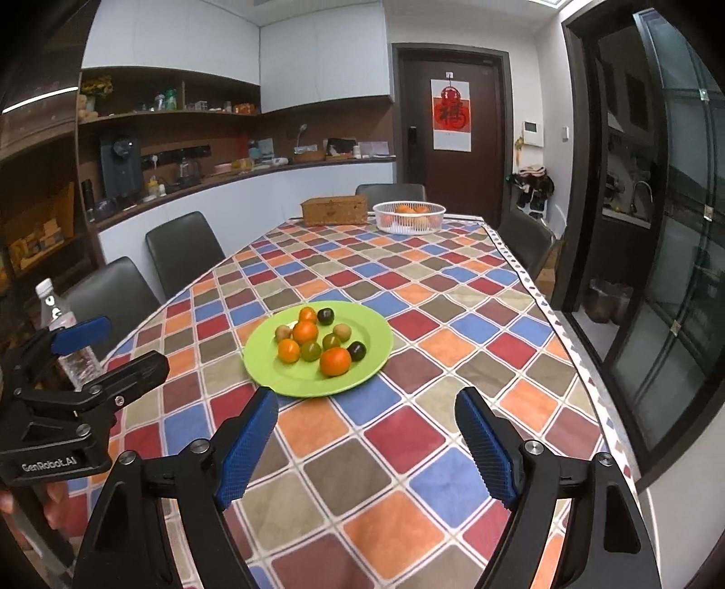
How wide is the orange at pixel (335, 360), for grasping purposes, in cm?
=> 4.0
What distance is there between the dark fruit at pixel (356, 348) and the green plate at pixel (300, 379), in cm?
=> 8.5
